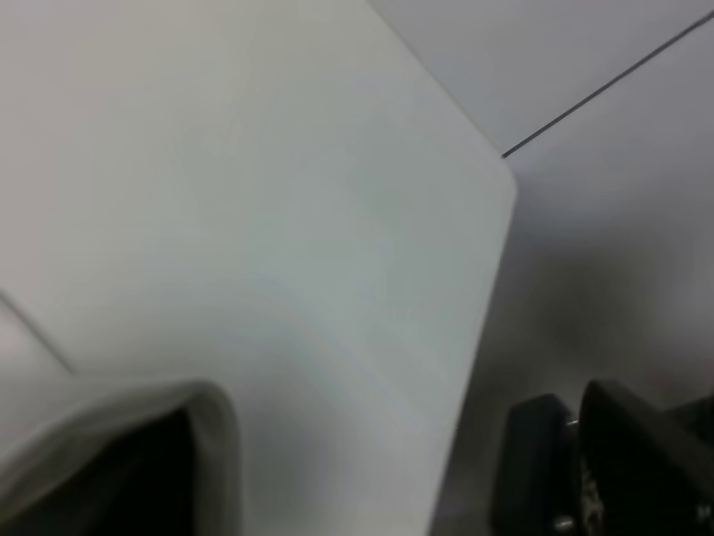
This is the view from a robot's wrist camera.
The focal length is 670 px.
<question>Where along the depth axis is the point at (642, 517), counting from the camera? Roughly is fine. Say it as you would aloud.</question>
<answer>Nine centimetres</answer>
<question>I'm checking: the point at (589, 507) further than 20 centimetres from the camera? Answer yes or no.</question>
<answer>No</answer>
